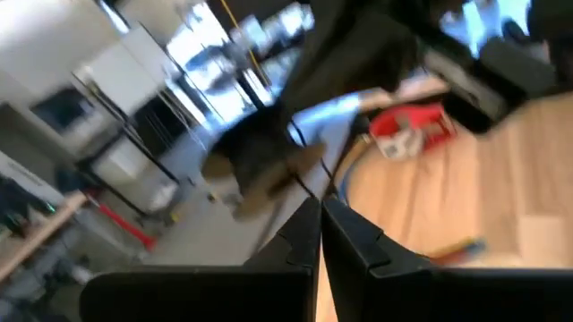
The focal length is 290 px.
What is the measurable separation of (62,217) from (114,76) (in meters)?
2.06

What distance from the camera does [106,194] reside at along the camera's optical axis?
9.971ft

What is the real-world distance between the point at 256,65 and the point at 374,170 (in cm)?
184.5

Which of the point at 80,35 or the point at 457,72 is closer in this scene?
the point at 457,72

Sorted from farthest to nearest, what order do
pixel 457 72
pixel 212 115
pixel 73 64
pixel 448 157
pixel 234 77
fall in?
pixel 212 115 → pixel 73 64 → pixel 234 77 → pixel 448 157 → pixel 457 72

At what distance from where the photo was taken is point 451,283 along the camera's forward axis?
3.4 centimetres

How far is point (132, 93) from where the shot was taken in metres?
3.71

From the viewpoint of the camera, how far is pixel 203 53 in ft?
12.44

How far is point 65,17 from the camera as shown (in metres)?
3.41

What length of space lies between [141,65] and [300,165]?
4282 mm

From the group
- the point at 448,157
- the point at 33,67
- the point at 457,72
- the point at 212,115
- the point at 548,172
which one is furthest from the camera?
the point at 212,115

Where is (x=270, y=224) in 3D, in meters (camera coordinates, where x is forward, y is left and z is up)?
(1.964, 0.124, -0.408)

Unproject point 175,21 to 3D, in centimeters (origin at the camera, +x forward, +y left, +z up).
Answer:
(363.0, 143.2, 180.9)

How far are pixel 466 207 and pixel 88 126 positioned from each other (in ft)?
10.27

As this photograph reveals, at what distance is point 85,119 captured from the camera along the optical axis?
2652mm

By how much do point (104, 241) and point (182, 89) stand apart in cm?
225.6

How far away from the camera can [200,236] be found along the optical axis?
234.2 centimetres

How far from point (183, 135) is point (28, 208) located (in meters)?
2.08

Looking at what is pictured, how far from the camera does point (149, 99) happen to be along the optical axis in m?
3.87

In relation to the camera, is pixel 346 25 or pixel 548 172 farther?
pixel 548 172

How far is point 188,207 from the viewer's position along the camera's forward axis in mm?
2880

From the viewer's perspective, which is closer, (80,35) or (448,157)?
(448,157)

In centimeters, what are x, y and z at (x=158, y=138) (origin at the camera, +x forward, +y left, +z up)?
(395.2, 179.8, 35.3)
